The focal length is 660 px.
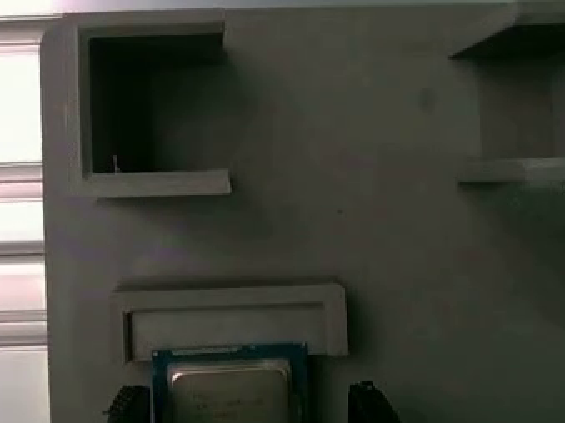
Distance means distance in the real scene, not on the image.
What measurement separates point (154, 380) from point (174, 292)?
2.1 centimetres

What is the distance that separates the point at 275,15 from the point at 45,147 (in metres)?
0.070

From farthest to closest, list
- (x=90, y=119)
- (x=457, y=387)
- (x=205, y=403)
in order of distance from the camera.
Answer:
(x=457, y=387) > (x=205, y=403) > (x=90, y=119)

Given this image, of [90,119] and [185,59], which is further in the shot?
[185,59]

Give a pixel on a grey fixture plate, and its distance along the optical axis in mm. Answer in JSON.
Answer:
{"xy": [429, 290], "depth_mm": 180}

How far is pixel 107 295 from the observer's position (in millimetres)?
170

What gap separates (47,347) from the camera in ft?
0.555

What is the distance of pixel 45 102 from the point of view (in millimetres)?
168

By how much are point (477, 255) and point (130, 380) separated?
96 mm

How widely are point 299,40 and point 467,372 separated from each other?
0.098m

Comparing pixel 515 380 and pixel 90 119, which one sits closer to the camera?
pixel 90 119

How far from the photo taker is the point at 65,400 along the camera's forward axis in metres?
0.170

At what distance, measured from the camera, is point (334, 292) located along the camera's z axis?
16.6cm

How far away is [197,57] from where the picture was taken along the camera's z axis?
159 millimetres

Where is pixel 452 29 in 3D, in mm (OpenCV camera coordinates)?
(45, -49, 177)

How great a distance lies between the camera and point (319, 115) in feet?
0.571

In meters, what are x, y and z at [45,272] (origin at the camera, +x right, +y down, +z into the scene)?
(-0.061, 0.016, 0.168)

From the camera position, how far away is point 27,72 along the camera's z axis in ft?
0.557

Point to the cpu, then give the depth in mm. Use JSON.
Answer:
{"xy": [230, 422], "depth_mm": 161}
